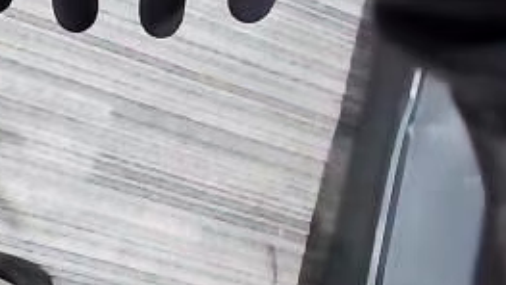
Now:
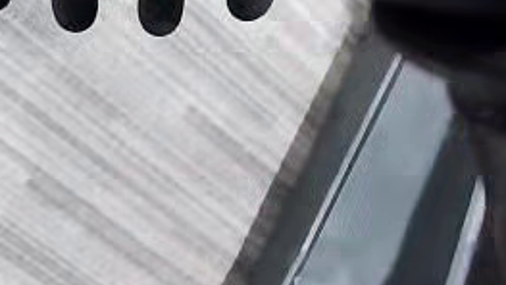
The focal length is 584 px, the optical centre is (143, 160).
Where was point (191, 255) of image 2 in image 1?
[290, 130]
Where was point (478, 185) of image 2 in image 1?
out of view
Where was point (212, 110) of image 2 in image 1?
out of view
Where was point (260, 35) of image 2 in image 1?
out of view
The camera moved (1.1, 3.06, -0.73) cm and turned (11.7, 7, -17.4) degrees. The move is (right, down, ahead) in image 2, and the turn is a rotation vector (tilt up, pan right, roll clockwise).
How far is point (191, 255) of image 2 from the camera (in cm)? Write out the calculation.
In image 1: (290, 130)
Lens distortion: small
With the camera's turn undone = (290, 130) rotated by (-11.7, -7, 17.4) degrees = (203, 282)
Shift in y = 282 - 255 = 27 px
Pixels from centre = 282 - 160 = 122 px
Depth = (focal length · move down - pixels from centre · move ahead) / shift = (584 · 3.06 - 122 · (-0.73)) / 27 = (1787.04 - (-89.06)) / 27 = 1876.1 / 27 = 69.5 cm
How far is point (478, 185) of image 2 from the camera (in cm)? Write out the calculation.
In image 1: out of view, so can't triangulate
Depth ≈ 75.9 cm
